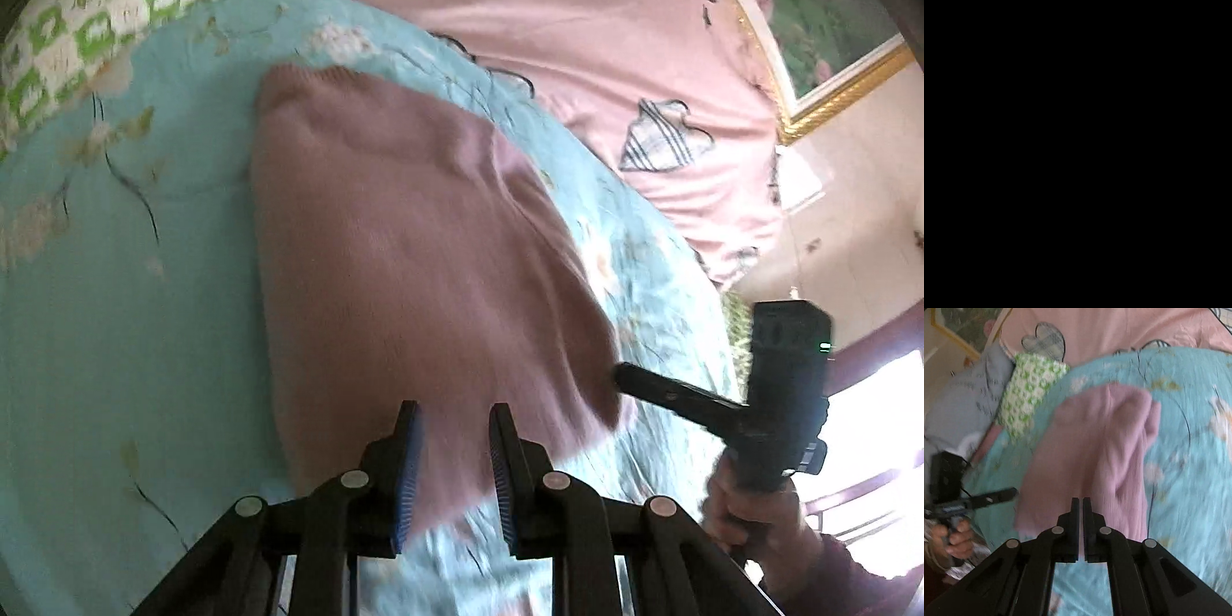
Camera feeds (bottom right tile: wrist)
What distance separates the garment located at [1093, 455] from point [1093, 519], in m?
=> 0.109 metres
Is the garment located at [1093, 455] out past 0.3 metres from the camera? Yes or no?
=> no
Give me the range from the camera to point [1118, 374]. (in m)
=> 0.264 metres
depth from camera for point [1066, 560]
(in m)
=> 0.064 metres
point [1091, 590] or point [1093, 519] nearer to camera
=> point [1093, 519]
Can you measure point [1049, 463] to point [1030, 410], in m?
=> 0.309 metres
